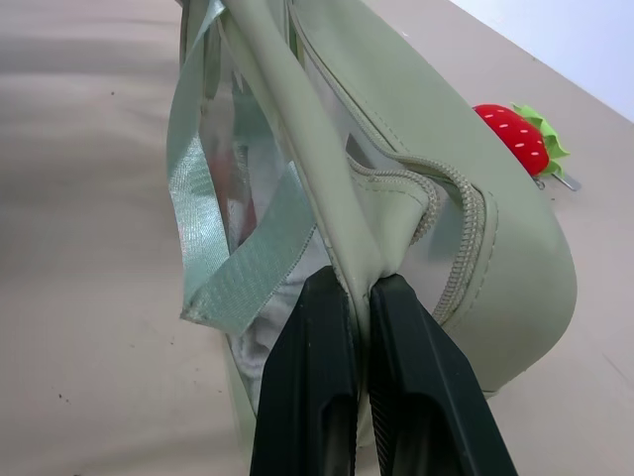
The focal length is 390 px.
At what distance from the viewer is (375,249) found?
0.085m

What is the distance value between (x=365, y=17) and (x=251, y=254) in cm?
10.5

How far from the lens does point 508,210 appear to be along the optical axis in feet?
0.331

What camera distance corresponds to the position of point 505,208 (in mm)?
101

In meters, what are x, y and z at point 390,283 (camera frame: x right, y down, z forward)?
(0.016, 0.009, 0.078)

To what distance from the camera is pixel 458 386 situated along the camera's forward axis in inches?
2.46

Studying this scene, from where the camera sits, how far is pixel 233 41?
0.441 feet

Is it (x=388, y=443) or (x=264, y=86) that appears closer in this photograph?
(x=388, y=443)

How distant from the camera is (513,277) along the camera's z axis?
0.324 ft

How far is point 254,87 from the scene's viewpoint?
4.87 inches

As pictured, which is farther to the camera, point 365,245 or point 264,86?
point 264,86

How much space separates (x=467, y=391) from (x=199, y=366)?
0.174 meters

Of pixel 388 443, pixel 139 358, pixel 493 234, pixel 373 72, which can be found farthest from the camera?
pixel 139 358

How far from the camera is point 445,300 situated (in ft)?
0.309

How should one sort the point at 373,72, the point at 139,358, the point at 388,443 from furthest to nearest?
1. the point at 139,358
2. the point at 373,72
3. the point at 388,443

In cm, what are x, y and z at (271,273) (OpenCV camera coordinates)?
(-1.2, 1.0, 11.6)

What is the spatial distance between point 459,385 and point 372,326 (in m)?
0.018

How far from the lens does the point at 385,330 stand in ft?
0.222

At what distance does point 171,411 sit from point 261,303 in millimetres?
110

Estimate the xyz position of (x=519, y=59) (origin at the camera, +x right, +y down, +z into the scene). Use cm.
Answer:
(33.7, -29.0, 62.4)

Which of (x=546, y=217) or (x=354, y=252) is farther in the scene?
(x=546, y=217)

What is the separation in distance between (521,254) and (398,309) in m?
0.048
